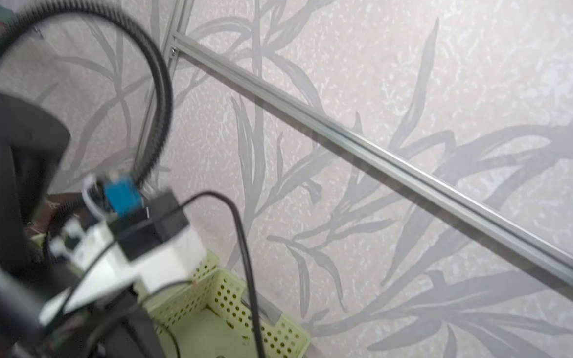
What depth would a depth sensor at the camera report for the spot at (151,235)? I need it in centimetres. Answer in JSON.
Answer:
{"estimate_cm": 16.1}
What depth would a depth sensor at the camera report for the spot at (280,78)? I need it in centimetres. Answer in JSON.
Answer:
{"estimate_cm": 68.6}
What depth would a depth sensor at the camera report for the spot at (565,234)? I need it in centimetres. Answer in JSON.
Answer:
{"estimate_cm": 45.5}
